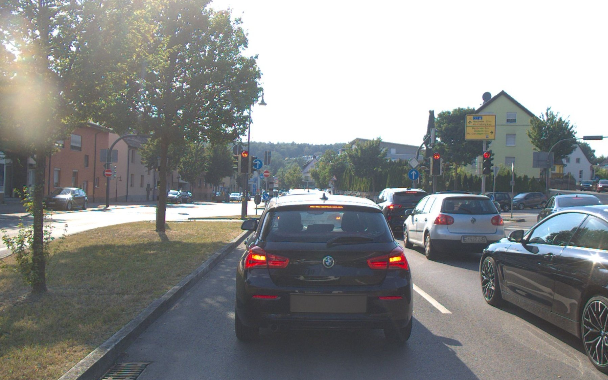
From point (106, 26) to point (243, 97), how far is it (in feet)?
35.2

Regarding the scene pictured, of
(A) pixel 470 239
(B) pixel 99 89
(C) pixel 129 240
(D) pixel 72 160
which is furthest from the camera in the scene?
(D) pixel 72 160

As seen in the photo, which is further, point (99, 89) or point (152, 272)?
point (152, 272)

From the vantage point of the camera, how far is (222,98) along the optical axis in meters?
16.8

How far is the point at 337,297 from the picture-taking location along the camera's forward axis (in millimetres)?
4997

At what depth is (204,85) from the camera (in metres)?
14.7

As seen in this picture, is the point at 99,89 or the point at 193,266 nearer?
the point at 99,89

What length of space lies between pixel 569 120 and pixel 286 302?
204 feet

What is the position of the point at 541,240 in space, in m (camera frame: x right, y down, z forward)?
(2.85, 0.58, 6.56)

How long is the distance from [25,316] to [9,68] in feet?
8.66

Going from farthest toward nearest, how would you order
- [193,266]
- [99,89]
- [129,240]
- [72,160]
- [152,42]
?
[72,160] > [129,240] > [193,266] > [152,42] > [99,89]

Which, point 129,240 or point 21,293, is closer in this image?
point 21,293

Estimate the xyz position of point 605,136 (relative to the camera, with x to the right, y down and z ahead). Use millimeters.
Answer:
(28347, -4789, 51308)

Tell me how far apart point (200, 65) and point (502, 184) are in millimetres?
46831

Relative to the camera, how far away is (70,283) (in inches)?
312

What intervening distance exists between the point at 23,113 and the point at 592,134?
5490cm

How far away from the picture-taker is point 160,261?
10343mm

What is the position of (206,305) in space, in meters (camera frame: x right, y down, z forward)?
(-1.29, 1.46, 7.25)

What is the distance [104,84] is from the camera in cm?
642

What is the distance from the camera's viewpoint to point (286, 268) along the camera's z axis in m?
4.94

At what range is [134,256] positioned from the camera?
11.3 metres

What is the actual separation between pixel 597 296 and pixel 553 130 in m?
57.5

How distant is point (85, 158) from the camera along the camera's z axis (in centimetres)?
5008
